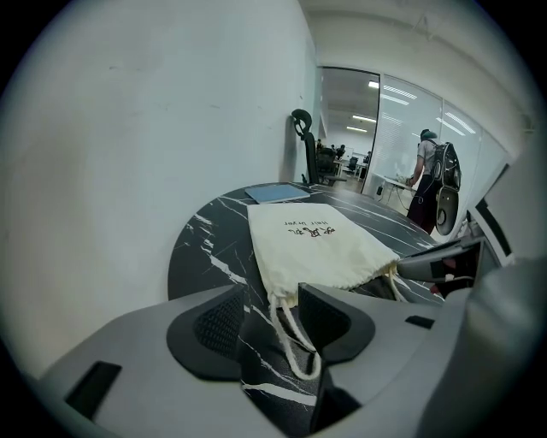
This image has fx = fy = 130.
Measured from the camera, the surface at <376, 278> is seventeen centimetres away.
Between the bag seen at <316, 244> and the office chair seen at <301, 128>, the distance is one hundred centimetres.
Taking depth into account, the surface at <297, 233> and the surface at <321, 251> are six centimetres apart.
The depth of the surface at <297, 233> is twenty-five centimetres.
